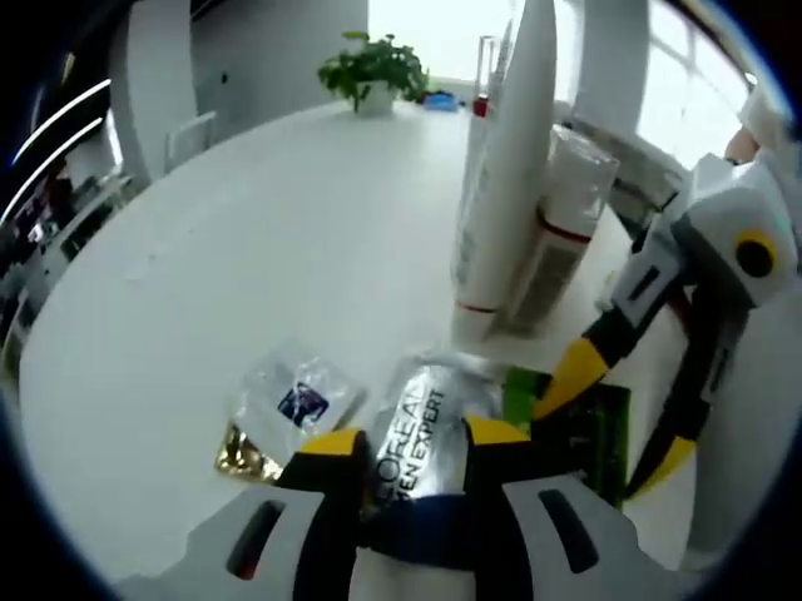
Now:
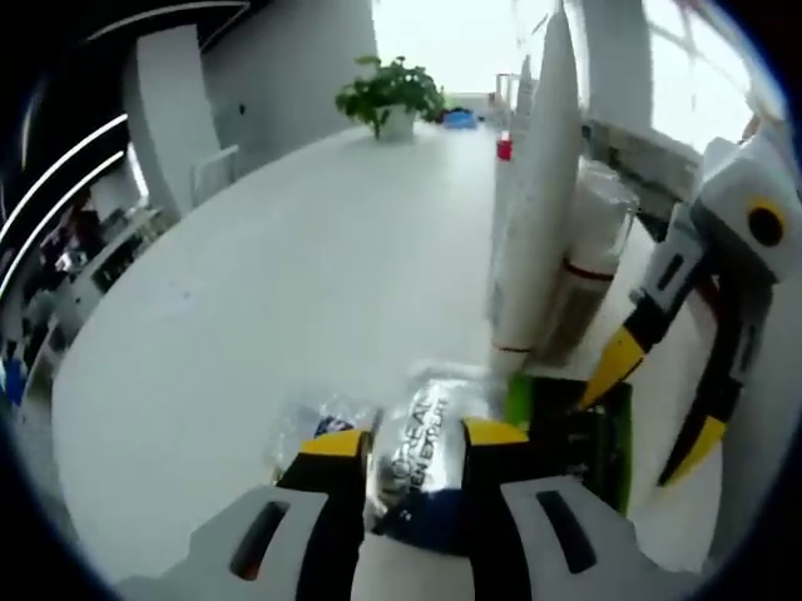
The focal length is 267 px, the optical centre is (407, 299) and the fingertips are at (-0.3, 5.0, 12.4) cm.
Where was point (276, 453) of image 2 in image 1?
[238, 409]
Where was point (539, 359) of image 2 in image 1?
[507, 327]
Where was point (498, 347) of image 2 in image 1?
[463, 306]
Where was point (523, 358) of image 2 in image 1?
[490, 320]
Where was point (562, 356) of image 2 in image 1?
[531, 324]
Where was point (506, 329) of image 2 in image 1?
[473, 286]
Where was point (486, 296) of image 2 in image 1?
[455, 256]
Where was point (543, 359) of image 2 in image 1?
[511, 327]
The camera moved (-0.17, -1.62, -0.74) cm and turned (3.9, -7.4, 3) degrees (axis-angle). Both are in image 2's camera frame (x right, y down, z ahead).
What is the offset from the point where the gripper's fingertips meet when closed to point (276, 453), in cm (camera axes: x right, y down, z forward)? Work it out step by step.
Same point in image 1: (238, 409)
Lens distortion: too large to triangulate
Depth ≈ 13.6 cm
Right of the camera ≈ -8.4 cm
Down from the camera ≈ 10.0 cm
Offset = (right, down, depth) - fingertips = (-8.4, 10.0, 13.6) - (-0.3, 5.0, 12.4) = (-8.1, 5.0, 1.2) cm
Between the fingers? no
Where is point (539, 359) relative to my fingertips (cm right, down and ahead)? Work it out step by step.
Same point in image 1: (507, 327)
Lens distortion: too large to triangulate
Depth ≈ 15.9 cm
Right of the camera ≈ 8.8 cm
Down from the camera ≈ 4.0 cm
Offset = (right, down, depth) - fingertips = (8.8, 4.0, 15.9) - (-0.3, 5.0, 12.4) = (9.1, -1.0, 3.5) cm
Between the fingers? no
